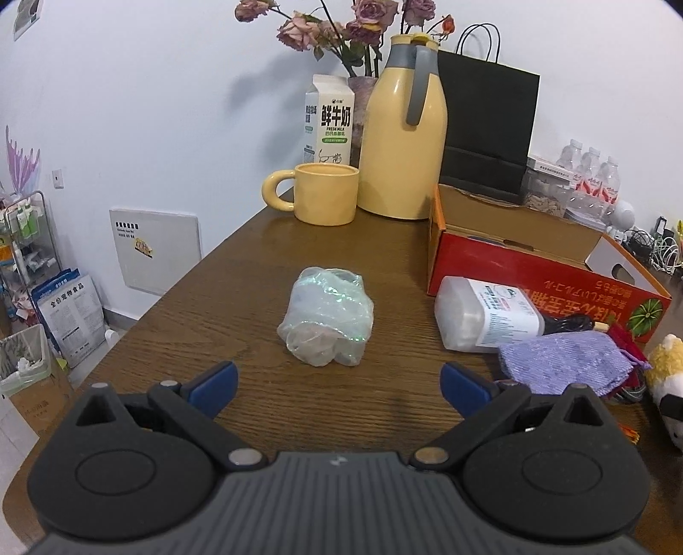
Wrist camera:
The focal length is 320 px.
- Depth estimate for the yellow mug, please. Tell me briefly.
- 425 millimetres or so.
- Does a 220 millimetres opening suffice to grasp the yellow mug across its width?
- Yes
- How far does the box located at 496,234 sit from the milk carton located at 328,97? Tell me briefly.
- Best guess: 376 millimetres.
